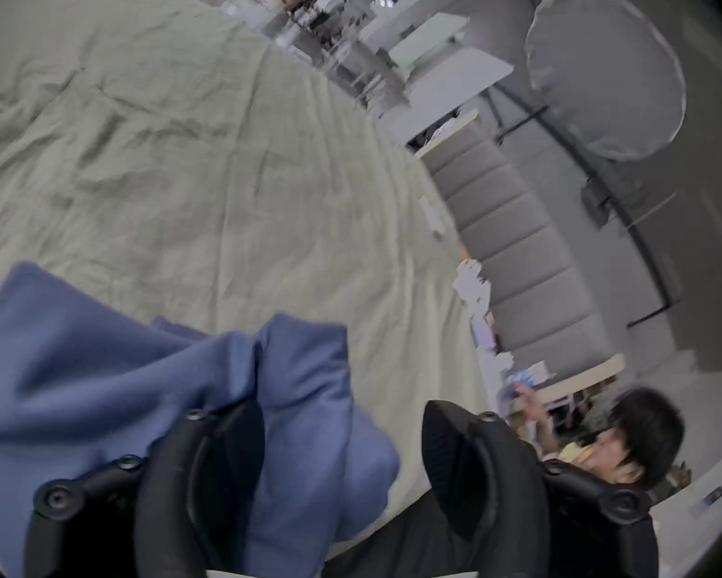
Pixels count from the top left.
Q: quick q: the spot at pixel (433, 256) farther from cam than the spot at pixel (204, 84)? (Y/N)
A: Y.
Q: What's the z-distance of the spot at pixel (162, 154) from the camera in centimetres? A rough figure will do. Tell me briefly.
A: Estimated at 16 cm.
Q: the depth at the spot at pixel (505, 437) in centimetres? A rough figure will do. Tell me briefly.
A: About 6 cm from the camera.
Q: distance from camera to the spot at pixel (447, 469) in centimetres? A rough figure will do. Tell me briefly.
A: 8 cm, roughly.
